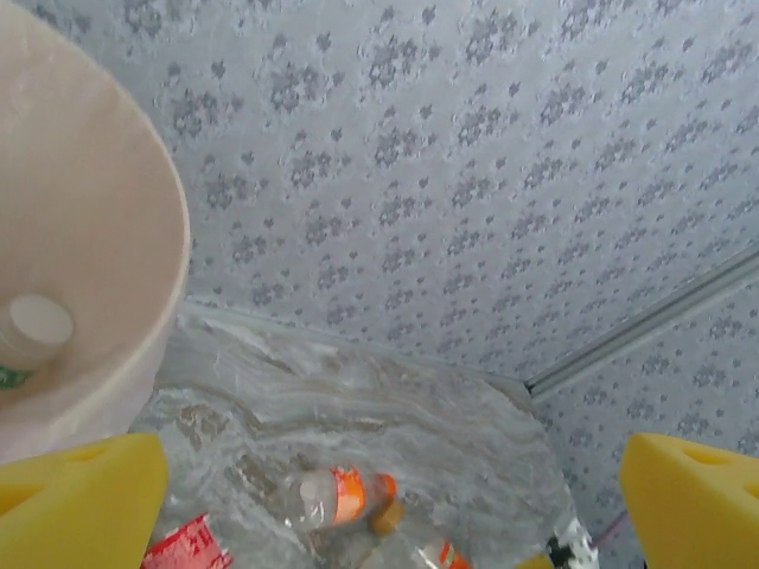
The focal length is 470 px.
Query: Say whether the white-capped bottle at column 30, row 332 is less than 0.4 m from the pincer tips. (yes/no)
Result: yes
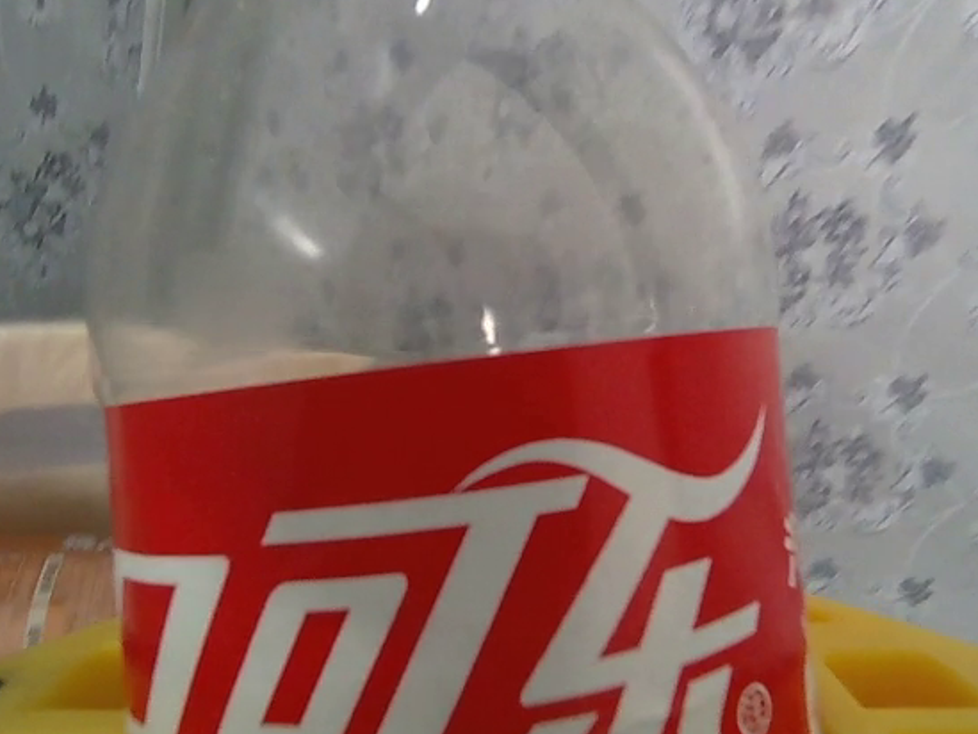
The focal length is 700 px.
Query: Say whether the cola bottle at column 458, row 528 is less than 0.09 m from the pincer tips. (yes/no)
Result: yes
